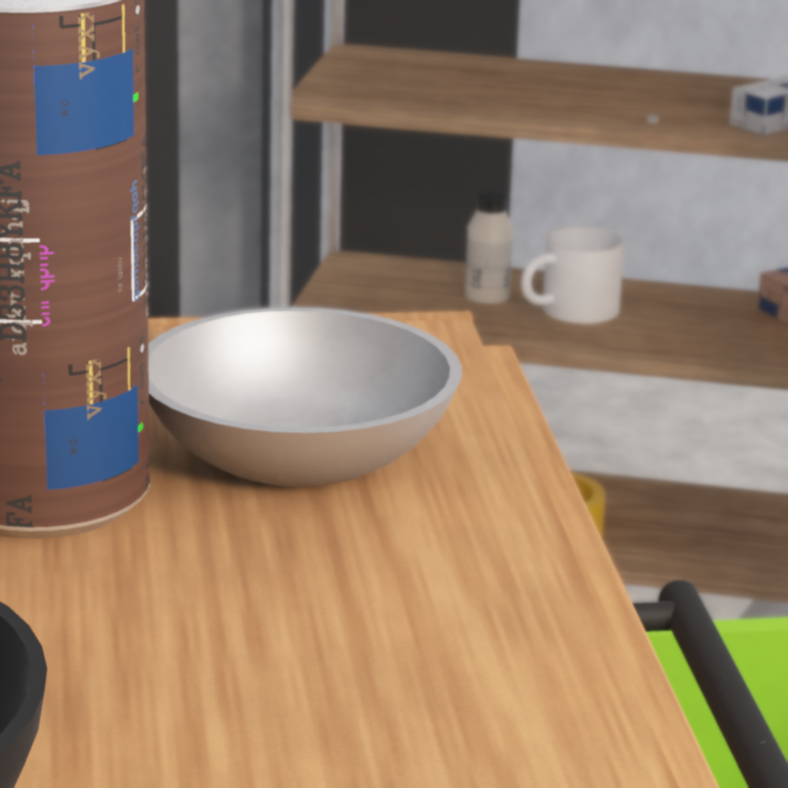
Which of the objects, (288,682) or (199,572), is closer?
(288,682)

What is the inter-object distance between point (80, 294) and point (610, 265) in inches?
75.88

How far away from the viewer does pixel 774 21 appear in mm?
3717

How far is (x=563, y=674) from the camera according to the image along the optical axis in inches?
21.09

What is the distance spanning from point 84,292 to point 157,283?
0.932 meters

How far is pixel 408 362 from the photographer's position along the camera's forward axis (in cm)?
64.9

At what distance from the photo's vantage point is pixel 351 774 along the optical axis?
0.496m

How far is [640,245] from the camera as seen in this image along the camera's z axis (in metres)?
3.723

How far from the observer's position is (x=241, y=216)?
10.822ft

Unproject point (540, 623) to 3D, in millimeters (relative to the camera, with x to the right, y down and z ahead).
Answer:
(33, 52, 556)

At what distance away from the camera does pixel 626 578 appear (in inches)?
97.92

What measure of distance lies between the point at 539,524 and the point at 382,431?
1.78 inches

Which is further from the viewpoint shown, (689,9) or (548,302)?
(689,9)

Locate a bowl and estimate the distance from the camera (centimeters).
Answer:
[299,391], 65.7 centimeters

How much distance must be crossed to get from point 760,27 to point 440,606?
3.244m

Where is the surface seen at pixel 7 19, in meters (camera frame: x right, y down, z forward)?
(-0.084, -0.081, 0.534)

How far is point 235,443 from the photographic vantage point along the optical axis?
0.594m

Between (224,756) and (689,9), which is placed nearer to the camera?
(224,756)
